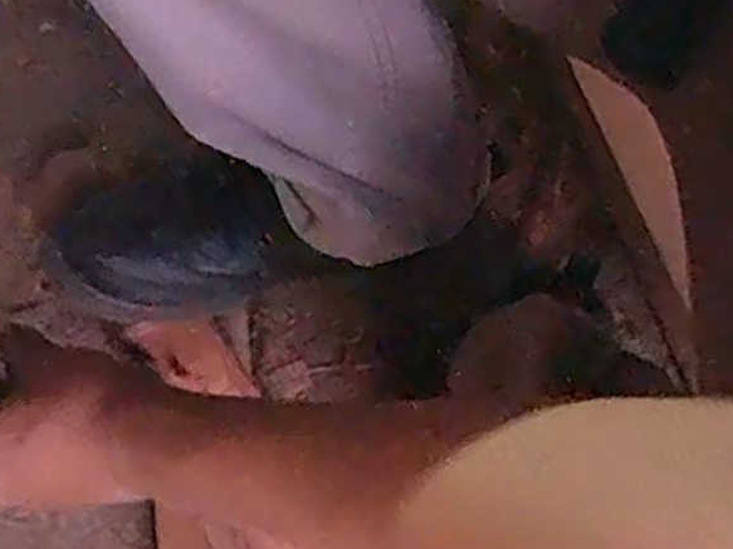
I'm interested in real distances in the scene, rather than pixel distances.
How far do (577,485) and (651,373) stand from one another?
262 millimetres

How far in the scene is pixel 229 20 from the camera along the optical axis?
0.404 metres

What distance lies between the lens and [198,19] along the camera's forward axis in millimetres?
404

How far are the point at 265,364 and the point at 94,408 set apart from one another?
282 millimetres

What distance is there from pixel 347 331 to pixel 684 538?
469 millimetres

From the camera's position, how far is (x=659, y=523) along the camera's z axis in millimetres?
235

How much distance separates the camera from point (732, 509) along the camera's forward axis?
0.742 feet

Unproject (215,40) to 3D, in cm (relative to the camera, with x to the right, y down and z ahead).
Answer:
(-7.2, -11.0, 41.4)

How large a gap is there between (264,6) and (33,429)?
0.214 meters

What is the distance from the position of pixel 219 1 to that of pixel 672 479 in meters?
0.273

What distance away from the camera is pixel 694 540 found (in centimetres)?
22.7

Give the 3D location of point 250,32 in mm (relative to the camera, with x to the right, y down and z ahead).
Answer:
(-54, -113, 409)

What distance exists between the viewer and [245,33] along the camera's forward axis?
41.0cm

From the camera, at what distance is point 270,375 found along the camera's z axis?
2.202 feet

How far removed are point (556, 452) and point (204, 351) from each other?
366 mm

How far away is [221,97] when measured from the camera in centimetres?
44.9

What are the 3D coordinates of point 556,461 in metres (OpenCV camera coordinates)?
(0.052, 0.052, 0.260)

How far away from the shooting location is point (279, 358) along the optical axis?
0.676 m
